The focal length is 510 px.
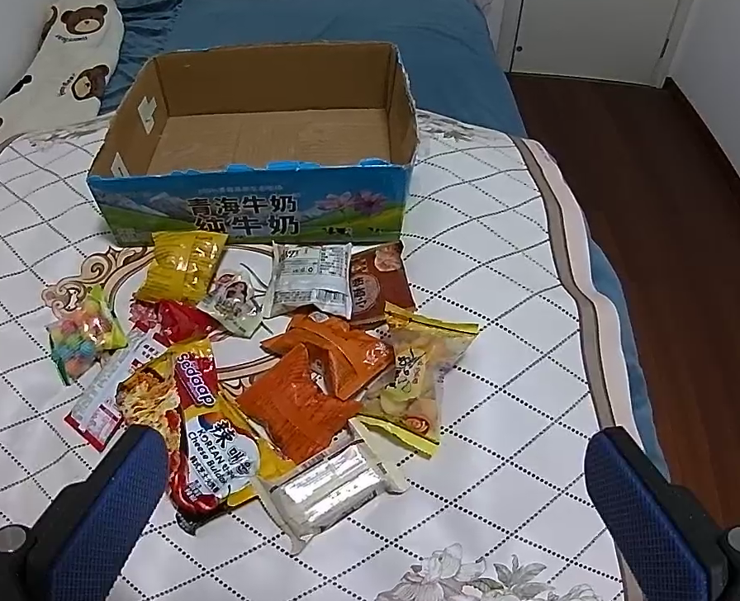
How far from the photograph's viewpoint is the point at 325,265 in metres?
0.534

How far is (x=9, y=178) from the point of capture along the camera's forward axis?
0.572 metres

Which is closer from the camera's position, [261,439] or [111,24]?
[261,439]

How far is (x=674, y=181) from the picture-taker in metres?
1.787

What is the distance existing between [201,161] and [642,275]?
143.5cm

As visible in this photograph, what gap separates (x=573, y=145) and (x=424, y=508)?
1.837 m

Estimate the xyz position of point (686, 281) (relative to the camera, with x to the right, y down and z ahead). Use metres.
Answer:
(1.086, -0.059, 1.505)

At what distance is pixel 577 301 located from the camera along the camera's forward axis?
1.726ft

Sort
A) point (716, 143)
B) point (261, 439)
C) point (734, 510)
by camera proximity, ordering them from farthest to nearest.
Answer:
point (716, 143)
point (734, 510)
point (261, 439)

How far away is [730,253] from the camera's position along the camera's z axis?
1580 mm

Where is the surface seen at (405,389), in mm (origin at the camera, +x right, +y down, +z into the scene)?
(32, 78, 445)

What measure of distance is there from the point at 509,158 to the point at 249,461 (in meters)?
0.518

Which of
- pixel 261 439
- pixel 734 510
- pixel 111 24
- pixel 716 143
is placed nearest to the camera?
pixel 261 439

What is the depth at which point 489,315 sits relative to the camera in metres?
0.502

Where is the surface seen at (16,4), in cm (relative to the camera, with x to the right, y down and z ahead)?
(-118.6, -97.1, 117.0)

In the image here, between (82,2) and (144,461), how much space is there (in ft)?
6.331

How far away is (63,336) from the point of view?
1.563 ft

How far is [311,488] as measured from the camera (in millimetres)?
393

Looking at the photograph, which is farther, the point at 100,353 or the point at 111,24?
the point at 111,24

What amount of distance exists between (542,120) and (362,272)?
1746mm

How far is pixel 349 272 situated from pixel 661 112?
2275mm

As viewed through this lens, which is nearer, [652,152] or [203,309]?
[203,309]

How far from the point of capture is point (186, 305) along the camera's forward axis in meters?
0.495
